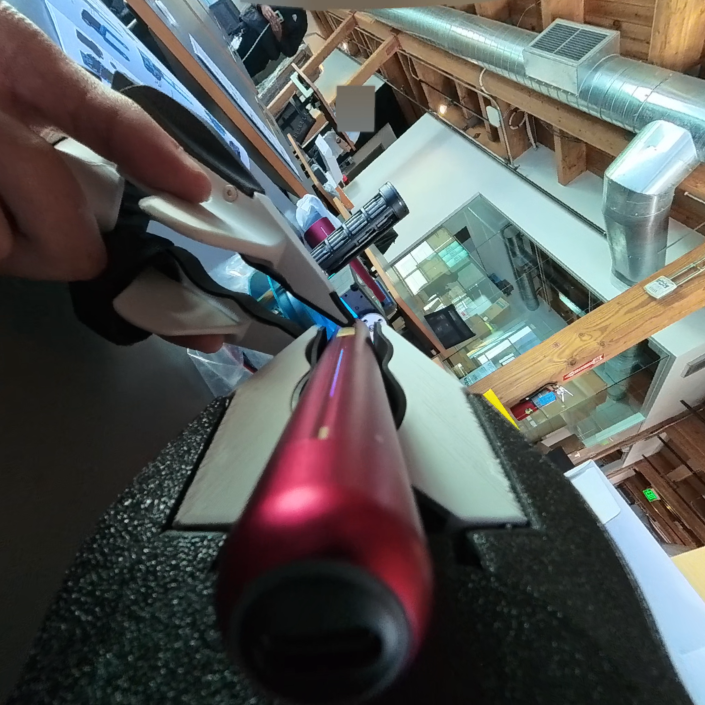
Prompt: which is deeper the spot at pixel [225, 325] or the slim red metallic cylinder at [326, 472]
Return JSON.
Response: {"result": "spot at pixel [225, 325]"}

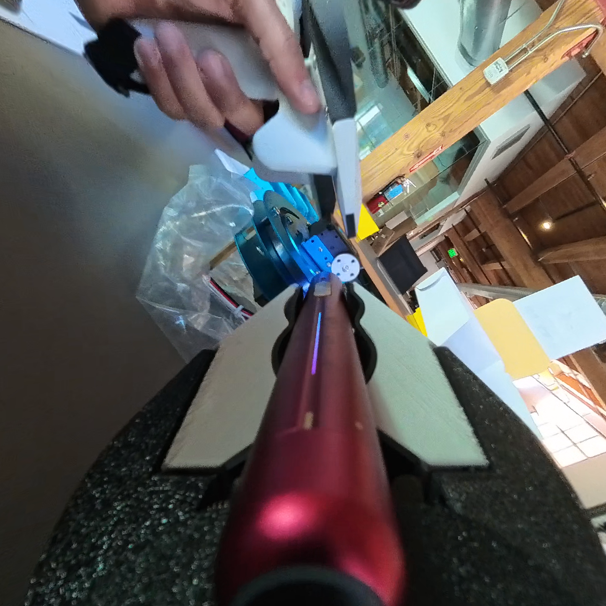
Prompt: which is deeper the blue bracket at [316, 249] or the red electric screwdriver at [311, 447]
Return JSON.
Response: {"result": "blue bracket"}

